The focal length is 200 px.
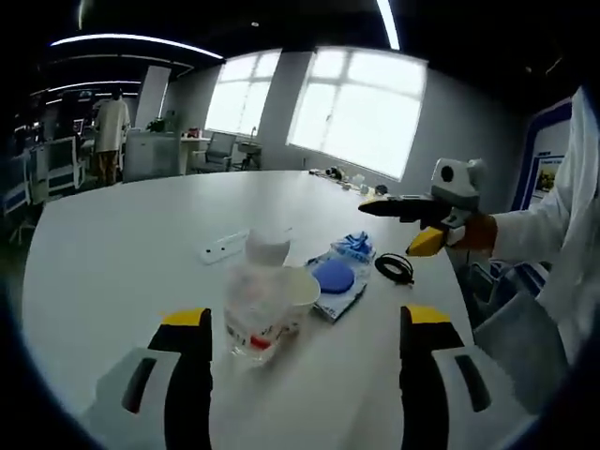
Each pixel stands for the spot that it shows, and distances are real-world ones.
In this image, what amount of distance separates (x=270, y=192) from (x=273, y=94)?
2784 mm

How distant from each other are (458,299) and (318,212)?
592 mm

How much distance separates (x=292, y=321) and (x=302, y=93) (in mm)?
3092

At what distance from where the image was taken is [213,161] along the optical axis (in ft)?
8.942

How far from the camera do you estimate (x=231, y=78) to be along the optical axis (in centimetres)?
312.6

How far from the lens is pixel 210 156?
8.795 feet

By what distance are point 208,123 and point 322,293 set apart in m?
4.647

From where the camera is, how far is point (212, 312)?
242 mm

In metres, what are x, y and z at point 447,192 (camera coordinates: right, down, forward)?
(0.204, -0.043, 0.229)

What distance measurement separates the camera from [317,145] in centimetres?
264.5

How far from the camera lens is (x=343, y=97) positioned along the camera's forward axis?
2278 mm

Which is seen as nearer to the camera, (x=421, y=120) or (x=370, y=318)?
(x=370, y=318)

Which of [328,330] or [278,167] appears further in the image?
[278,167]

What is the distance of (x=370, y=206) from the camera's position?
0.941ft

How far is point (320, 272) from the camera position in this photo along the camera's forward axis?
0.385 m

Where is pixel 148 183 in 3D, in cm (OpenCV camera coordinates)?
(-62.9, -15.8, 59.3)

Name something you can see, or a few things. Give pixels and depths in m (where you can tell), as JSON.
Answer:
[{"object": "white cup", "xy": [298, 285], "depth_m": 0.245}, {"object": "white table", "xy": [131, 234]}, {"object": "flat white strip", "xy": [223, 246], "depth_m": 0.401}, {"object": "clear plastic bottle", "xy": [261, 305]}, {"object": "blue disc", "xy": [337, 277], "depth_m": 0.380}, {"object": "black cable coil", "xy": [395, 268]}]

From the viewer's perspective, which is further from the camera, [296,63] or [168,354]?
[296,63]
